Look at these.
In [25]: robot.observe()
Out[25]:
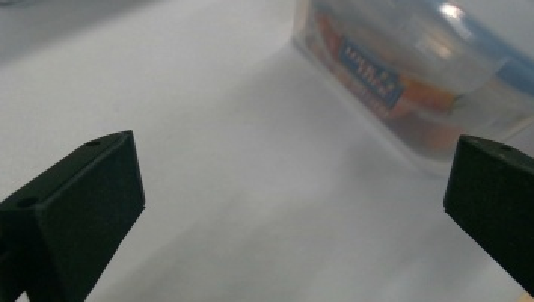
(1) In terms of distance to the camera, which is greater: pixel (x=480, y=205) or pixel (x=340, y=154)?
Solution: pixel (x=340, y=154)
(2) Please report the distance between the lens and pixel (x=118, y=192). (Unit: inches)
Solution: 3.2 inches
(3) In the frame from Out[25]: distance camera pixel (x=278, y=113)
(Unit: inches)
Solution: 6.2 inches
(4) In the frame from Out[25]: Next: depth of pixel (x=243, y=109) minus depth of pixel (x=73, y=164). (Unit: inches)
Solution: 3.4 inches
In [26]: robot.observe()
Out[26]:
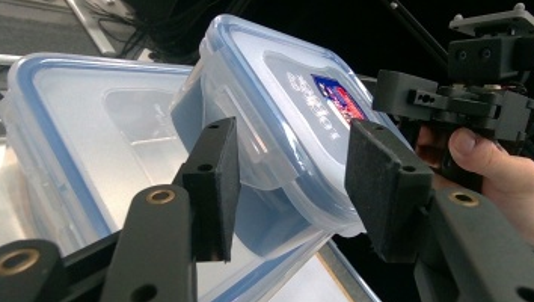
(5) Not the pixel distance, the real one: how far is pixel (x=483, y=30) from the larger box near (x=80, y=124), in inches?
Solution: 10.4 inches
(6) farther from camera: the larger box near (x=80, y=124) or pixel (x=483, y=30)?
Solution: pixel (x=483, y=30)
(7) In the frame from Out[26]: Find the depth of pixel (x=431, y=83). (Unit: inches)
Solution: 7.4 inches
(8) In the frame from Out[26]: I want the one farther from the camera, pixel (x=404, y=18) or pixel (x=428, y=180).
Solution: pixel (x=404, y=18)
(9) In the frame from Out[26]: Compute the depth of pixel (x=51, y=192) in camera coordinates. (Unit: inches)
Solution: 4.2 inches
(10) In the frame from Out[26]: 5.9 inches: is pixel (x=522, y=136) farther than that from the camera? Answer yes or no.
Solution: yes
